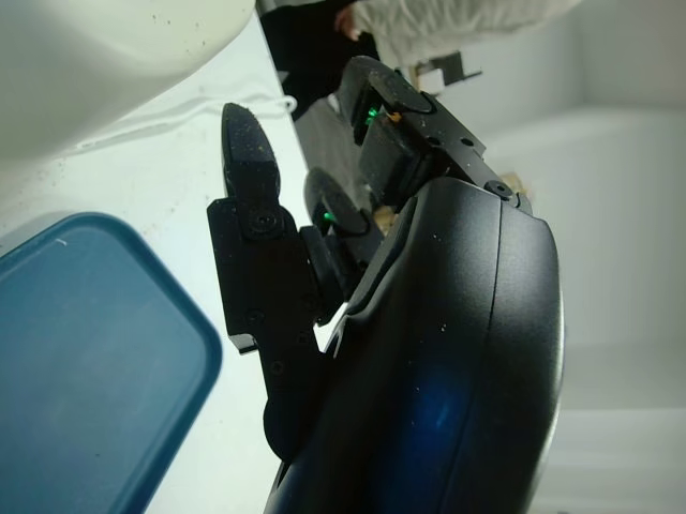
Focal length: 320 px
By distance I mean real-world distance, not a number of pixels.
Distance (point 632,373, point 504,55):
11.4 ft
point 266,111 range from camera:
1.4 ft
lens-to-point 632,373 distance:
10.4 ft
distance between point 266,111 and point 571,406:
14.1 ft
